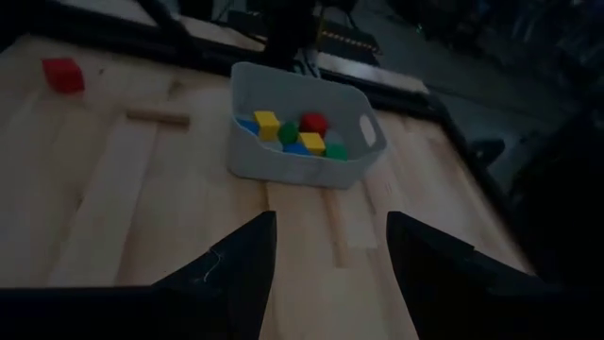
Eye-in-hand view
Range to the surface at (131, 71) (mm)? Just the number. 437
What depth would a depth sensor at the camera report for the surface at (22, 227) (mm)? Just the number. 255
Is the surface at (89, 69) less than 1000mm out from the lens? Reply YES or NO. YES
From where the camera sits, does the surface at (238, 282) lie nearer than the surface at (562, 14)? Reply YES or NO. YES
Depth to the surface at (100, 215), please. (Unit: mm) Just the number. 284
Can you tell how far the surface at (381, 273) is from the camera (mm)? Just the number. 345
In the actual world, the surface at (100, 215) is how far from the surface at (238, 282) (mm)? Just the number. 280
